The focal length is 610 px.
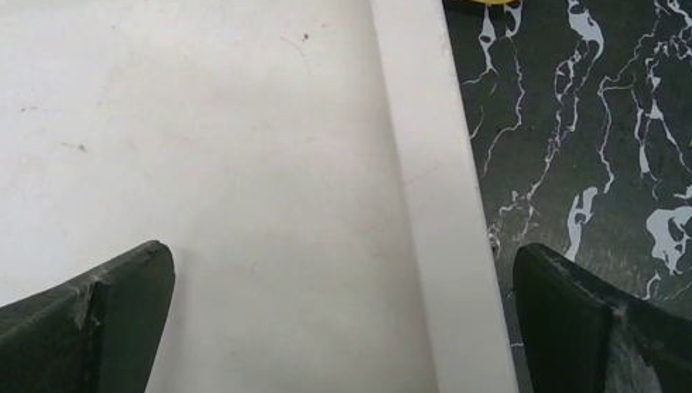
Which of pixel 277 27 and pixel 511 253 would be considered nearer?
pixel 277 27

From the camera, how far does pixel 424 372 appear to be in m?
0.144

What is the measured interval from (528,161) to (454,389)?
290mm

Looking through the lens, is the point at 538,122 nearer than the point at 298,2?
No

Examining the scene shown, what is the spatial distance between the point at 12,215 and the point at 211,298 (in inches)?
2.46

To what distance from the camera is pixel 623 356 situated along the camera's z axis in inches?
3.24

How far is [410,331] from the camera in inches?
5.76

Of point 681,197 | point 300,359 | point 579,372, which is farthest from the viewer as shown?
point 681,197

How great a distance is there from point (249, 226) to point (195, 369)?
1.57 inches

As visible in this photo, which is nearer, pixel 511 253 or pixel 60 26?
pixel 60 26

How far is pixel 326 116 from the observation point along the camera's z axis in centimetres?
15.5

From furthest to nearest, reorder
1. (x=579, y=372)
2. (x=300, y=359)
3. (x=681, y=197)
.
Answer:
(x=681, y=197) > (x=300, y=359) > (x=579, y=372)

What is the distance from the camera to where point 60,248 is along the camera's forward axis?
6.65 inches

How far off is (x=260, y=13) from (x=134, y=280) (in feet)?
0.244

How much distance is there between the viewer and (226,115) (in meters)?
0.161

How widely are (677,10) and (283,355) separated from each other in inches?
13.89

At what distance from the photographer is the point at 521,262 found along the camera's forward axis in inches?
5.63

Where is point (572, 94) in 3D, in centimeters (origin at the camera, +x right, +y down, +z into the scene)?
(14.5, -6.5, 38.3)

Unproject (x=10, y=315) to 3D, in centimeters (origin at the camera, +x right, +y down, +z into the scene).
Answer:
(-5.3, 1.9, 10.0)

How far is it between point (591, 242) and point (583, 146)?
2.37 inches

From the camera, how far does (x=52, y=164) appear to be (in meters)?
0.171

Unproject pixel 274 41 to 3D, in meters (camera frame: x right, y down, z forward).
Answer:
(-0.018, -0.040, 0.157)

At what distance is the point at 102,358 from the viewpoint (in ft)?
0.375
